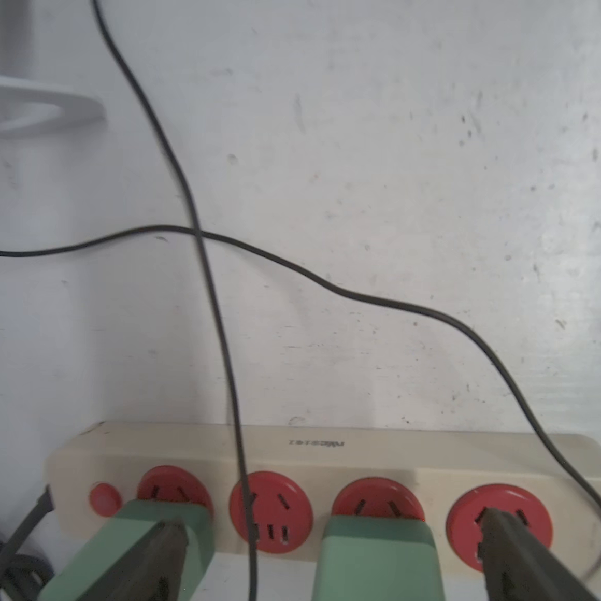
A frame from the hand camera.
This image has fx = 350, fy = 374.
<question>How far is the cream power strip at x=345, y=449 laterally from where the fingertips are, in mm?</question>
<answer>21 to the right</answer>
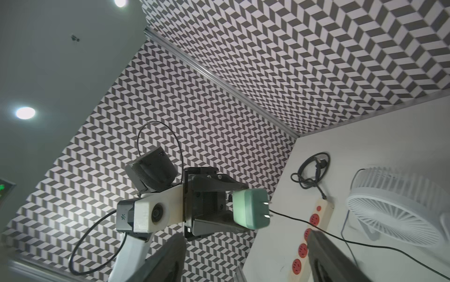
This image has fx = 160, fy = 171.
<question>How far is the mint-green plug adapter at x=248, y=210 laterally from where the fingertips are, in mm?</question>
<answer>14 to the right</answer>
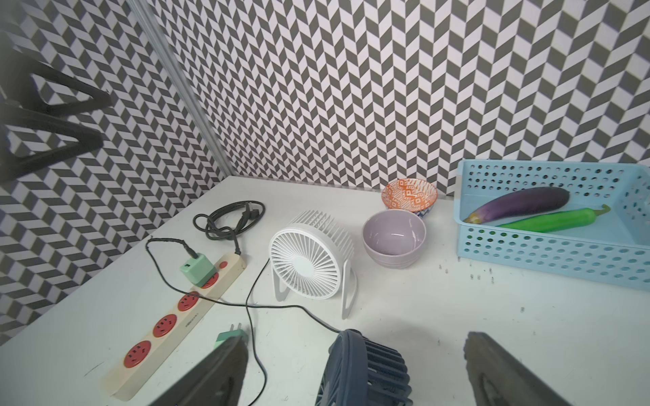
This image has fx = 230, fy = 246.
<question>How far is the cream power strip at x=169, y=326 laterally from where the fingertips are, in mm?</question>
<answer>286 to the left</answer>
